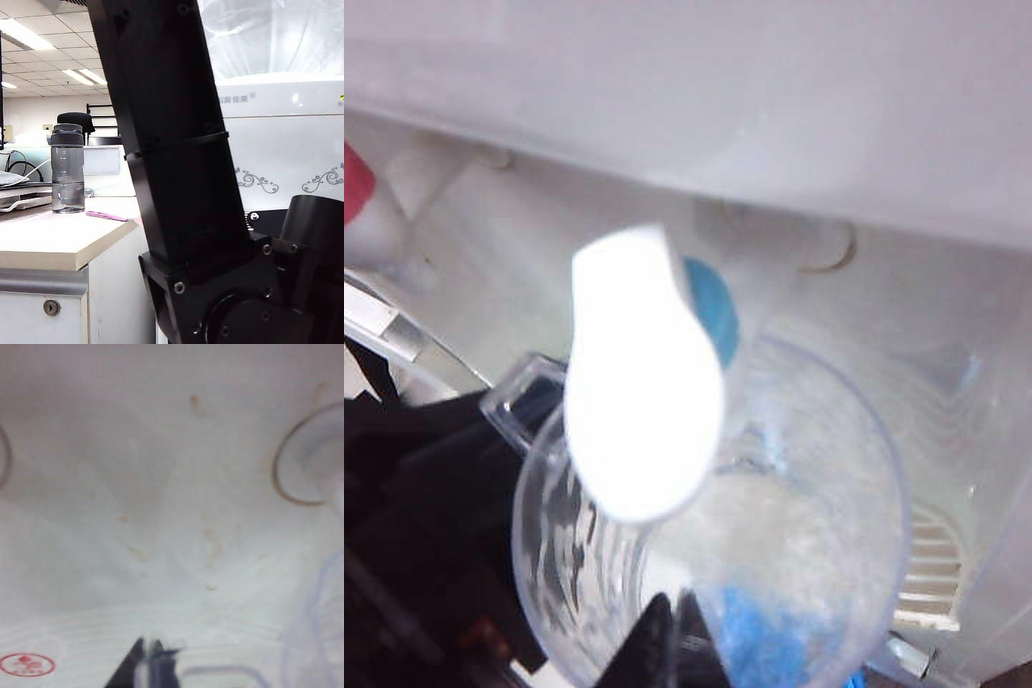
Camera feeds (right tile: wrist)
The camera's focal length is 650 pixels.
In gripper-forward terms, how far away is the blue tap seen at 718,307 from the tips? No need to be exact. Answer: about 4 cm
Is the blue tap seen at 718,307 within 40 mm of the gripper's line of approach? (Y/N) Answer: Y
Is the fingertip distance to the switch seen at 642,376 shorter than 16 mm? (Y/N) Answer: N
